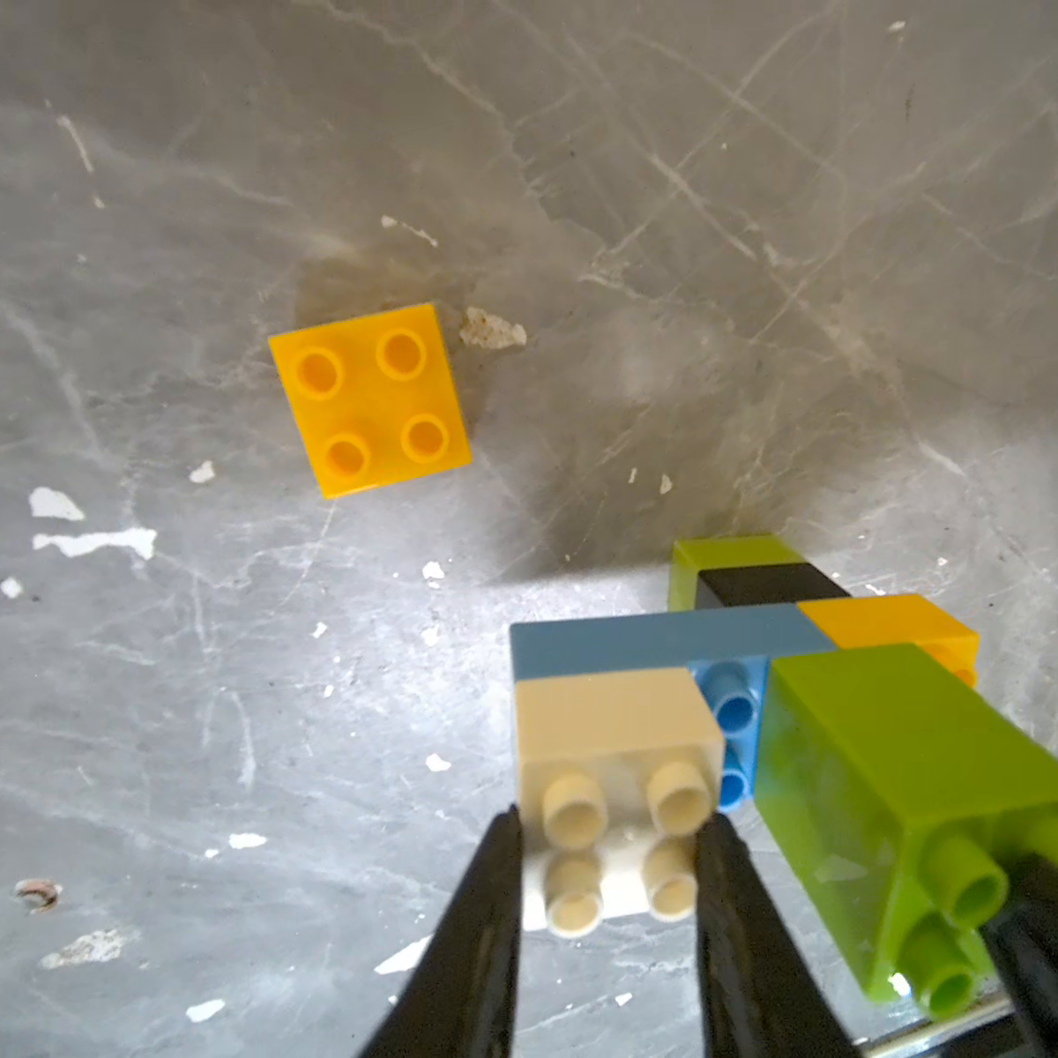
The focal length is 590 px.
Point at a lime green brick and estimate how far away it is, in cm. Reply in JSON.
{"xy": [908, 795], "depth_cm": 8.0}
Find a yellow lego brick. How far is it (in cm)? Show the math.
Pixel: (368, 380)
Edge pixels: (296, 419), (451, 380)
Span in pixels = sqrt((451 - 296)^2 + (419 - 380)^2) = 160 px
True span: about 3.1 cm
Depth = focal length * true span / span in pixels = 590 * 3.1 / 160 = 11.4 cm
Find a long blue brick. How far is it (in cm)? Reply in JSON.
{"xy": [726, 644], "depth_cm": 11.4}
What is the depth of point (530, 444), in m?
0.148
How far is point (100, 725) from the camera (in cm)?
14.5
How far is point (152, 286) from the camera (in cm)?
12.1
